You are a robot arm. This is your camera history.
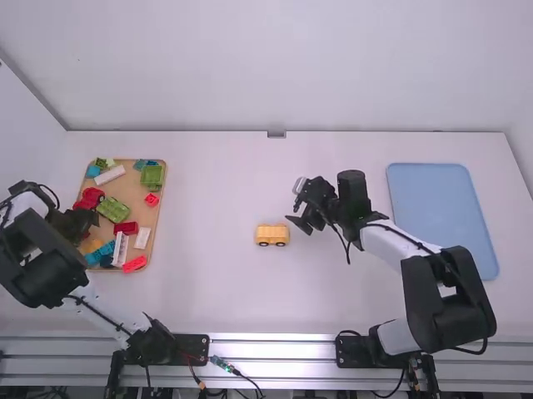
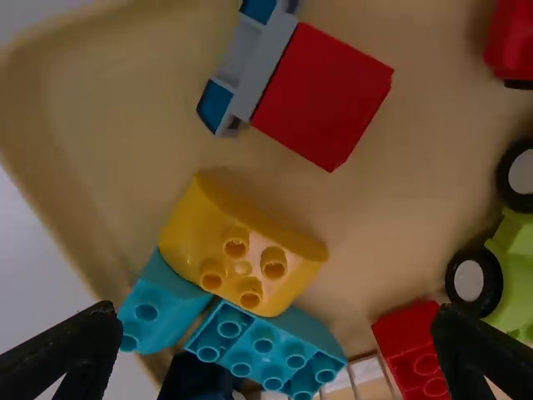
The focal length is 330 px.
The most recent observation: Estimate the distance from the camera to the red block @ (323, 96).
Roughly 3.7 inches.
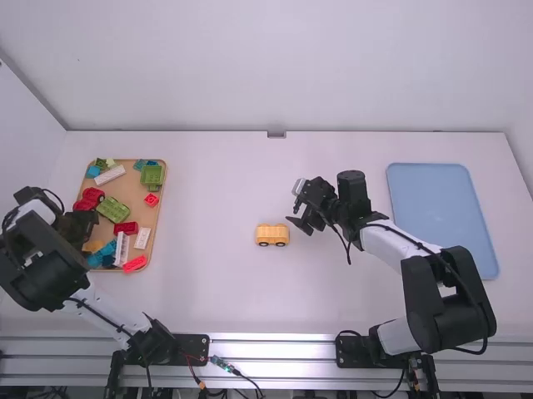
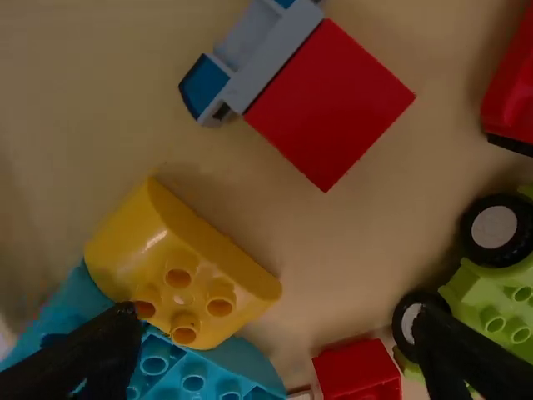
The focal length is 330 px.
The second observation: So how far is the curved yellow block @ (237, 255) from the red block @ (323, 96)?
Roughly 2.5 inches.
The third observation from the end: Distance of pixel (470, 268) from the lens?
Roughly 5.5 inches.
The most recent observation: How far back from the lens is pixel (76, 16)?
Roughly 3.5 inches.
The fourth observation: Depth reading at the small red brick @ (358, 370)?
Roughly 5.5 inches.
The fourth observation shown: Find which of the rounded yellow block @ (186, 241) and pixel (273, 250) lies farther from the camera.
Pixel (273, 250).
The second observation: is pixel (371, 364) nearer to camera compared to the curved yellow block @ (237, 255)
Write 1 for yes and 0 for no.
0
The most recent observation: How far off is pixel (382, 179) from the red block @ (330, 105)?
Roughly 2.1 inches.
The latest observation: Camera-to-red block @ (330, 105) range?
Roughly 3.3 inches.
